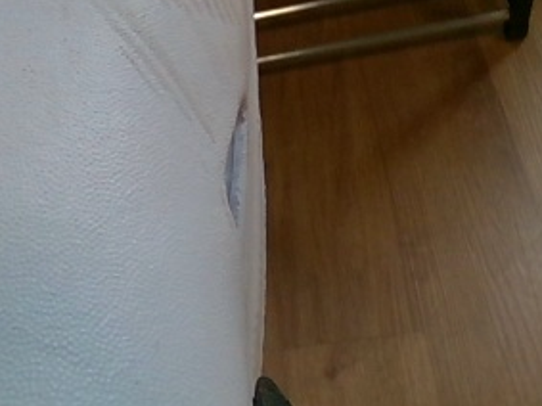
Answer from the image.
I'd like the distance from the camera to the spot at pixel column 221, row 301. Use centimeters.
Its depth is about 8.2 cm.
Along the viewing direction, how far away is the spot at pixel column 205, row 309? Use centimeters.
Close to 8.0 cm.
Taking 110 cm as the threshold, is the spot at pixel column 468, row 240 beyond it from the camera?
no
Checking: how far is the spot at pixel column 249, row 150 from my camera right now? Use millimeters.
About 100 mm.
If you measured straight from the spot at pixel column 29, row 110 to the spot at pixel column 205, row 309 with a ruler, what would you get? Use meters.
Approximately 0.028 m.
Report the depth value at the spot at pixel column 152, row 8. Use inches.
Its depth is about 3.6 in.
